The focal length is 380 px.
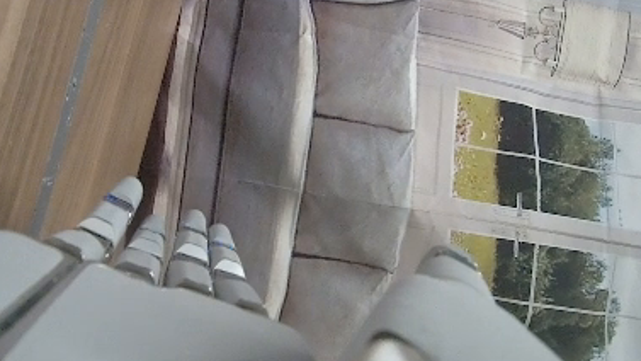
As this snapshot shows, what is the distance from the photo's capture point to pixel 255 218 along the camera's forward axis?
1.762 feet

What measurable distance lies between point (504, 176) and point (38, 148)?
1.915ft

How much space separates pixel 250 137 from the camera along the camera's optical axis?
528 millimetres

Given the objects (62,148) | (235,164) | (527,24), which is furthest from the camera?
(527,24)

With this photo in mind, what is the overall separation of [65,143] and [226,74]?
301 mm

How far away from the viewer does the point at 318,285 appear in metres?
0.560

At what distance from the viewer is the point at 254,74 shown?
53.0 cm

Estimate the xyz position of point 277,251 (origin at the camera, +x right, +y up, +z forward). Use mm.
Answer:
(-64, -95, 541)

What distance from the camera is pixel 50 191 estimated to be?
245mm

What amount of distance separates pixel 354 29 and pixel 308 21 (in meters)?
0.070

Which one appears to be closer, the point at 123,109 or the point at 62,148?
the point at 62,148

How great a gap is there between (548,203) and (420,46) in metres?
0.281

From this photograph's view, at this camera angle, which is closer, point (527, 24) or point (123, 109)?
point (123, 109)

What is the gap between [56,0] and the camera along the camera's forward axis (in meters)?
0.206

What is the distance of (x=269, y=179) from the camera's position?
537mm

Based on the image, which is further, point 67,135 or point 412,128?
point 412,128

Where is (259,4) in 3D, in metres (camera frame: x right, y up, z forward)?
(-0.091, 0.231, 0.544)

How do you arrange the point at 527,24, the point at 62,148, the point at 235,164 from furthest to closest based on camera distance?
the point at 527,24
the point at 235,164
the point at 62,148

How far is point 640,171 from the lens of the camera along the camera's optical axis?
0.665m

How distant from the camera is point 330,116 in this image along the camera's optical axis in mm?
542

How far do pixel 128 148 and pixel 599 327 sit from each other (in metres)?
0.698

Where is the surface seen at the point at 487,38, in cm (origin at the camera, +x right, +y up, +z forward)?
(24.7, 19.8, 63.8)

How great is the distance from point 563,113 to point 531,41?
114mm
